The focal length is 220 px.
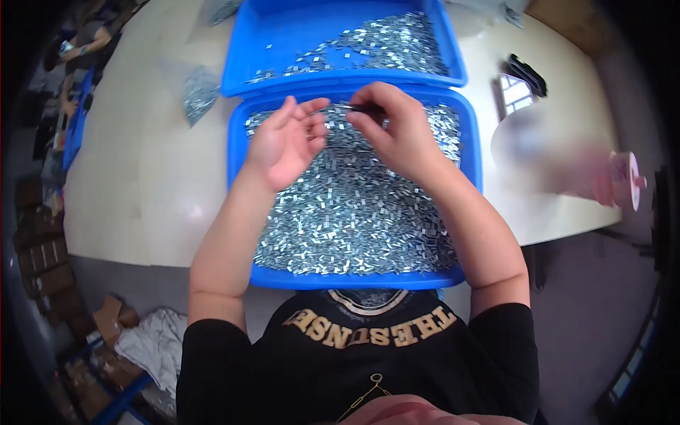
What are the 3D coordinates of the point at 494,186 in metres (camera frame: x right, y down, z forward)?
(0.280, -0.062, 0.306)

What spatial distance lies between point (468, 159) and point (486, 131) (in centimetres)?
10.9

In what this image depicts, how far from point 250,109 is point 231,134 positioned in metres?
0.049

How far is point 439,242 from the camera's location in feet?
1.019

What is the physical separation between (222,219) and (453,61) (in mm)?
394

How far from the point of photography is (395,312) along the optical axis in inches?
9.60

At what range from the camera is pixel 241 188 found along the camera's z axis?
0.765 ft

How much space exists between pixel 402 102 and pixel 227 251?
0.259 metres

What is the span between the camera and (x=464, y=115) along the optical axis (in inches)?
10.11

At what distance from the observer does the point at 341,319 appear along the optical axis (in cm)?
24.3

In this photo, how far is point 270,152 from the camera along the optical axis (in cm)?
22.7

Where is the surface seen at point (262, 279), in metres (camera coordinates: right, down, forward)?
(-0.119, 0.094, 0.333)

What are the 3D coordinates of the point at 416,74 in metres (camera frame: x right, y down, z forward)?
(0.122, -0.220, 0.256)

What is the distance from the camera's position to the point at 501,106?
257 mm

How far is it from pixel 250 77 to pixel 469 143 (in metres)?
0.375

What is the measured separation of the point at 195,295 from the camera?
255 mm

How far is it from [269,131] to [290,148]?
0.127ft

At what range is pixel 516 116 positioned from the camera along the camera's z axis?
0.247 meters
